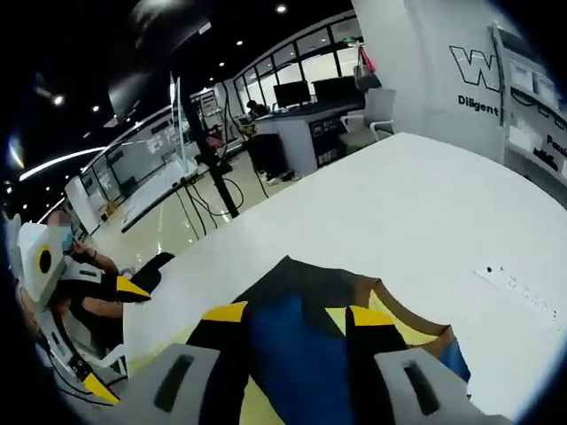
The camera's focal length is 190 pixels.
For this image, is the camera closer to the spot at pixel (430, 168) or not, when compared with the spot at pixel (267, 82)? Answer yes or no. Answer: yes
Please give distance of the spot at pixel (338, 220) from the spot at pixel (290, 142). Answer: 6.4 ft
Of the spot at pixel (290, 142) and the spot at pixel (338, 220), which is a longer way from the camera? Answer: the spot at pixel (290, 142)
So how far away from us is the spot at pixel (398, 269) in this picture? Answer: 0.7 ft
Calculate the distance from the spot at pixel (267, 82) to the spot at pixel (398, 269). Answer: 18.4 ft
